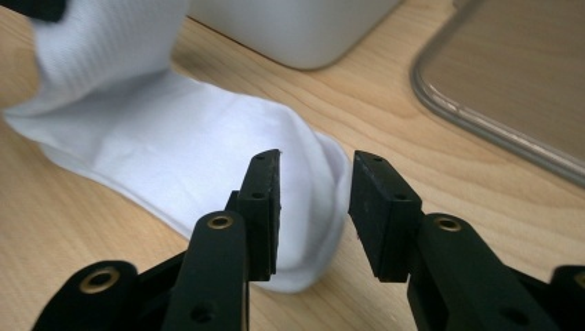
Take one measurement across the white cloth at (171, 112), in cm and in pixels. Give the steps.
True span ≈ 17.1 cm
Endpoints: (35, 30), (343, 216)
Span in the image = √((343 - 35)² + (216 - 30)²) = 360 px
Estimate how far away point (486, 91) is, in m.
0.178
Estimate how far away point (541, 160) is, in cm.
15.4
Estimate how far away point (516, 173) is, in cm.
15.2
